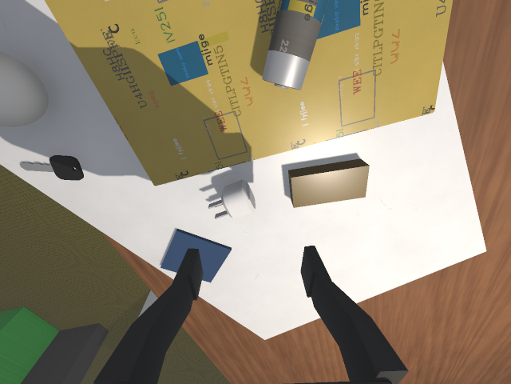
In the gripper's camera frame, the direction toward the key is up.
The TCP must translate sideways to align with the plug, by 1.3 cm to the left.
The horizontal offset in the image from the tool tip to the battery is 2.4 cm to the right.
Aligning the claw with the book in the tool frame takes 2.2 cm to the left and 11.1 cm up.
